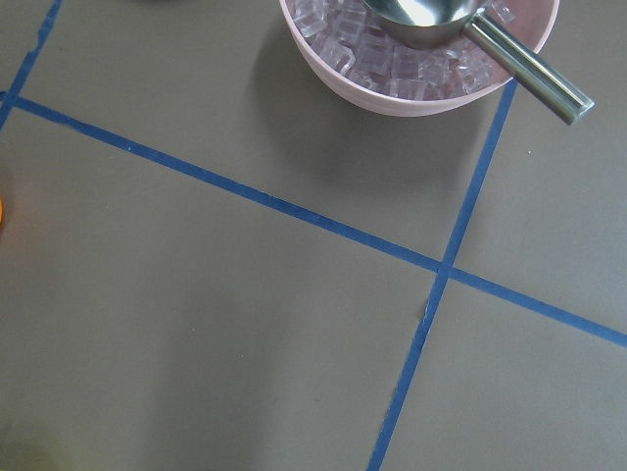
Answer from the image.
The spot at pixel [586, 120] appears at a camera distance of 15.9 inches.
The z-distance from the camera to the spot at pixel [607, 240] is 15.5 inches.
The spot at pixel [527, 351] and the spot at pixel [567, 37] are 11.2 inches apart.
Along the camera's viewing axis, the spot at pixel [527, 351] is 15.0 inches out.
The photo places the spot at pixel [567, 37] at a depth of 16.2 inches.
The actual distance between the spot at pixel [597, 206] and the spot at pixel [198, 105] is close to 14.1 inches.
